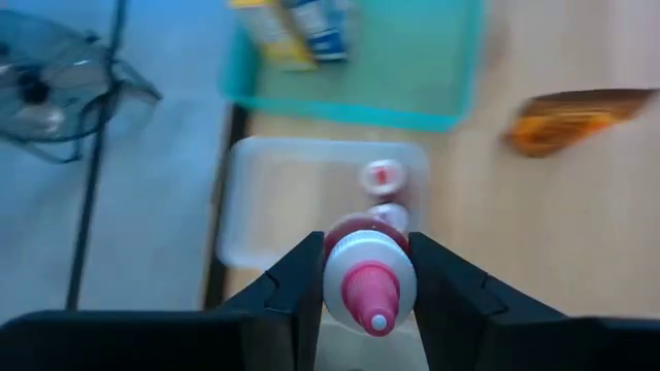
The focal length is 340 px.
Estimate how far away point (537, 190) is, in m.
0.32
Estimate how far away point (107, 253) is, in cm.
145.4
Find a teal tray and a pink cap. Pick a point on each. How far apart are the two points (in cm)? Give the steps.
Teal tray: pixel (402, 86), depth ≈ 36.8 cm
Pink cap: pixel (369, 284), depth ≈ 8.3 cm
Offset across the image ≈ 15.3 cm
Depth offset = 36.8 − 8.3 = 28.5 cm
Total distance = √(offset across the image² + depth offset²) = √(15.3² + 28.5²) = 32.3 cm
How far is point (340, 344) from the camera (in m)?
0.35
